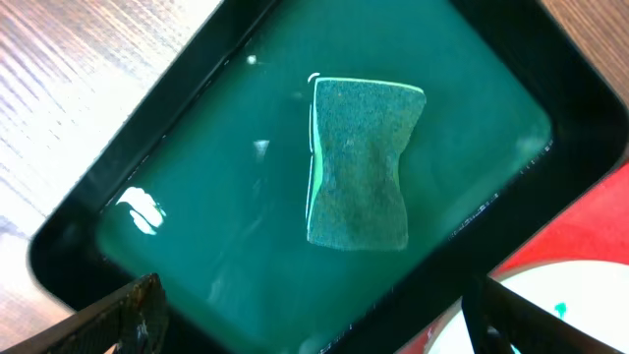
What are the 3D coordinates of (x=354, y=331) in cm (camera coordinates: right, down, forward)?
(2.6, 10.4, 21.5)

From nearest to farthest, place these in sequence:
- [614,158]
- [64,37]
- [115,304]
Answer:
1. [115,304]
2. [614,158]
3. [64,37]

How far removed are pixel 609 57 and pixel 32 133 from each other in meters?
0.343

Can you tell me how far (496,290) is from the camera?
0.079 m

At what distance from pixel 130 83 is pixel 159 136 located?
34 millimetres

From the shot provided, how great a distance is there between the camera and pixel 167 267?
0.208m

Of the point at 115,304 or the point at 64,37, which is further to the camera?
the point at 64,37

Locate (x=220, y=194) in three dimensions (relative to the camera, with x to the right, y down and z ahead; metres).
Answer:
(-0.059, 0.010, 0.197)

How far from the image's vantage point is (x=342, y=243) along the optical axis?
0.203m

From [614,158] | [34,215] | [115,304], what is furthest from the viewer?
[34,215]

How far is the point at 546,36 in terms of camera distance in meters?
0.151

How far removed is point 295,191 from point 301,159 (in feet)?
0.065

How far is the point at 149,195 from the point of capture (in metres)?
0.198

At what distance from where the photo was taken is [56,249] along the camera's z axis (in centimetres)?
18.7

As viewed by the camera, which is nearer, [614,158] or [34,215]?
[614,158]

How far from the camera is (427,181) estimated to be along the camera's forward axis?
195 mm

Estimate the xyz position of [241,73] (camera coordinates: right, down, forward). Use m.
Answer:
(-0.042, -0.060, 0.182)

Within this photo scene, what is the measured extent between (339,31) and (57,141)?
7.07 inches

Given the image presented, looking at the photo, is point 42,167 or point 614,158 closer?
point 614,158

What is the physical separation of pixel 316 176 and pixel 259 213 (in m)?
0.043

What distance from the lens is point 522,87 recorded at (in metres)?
0.183

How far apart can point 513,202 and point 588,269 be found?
0.248 ft

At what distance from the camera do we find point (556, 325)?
0.063 metres
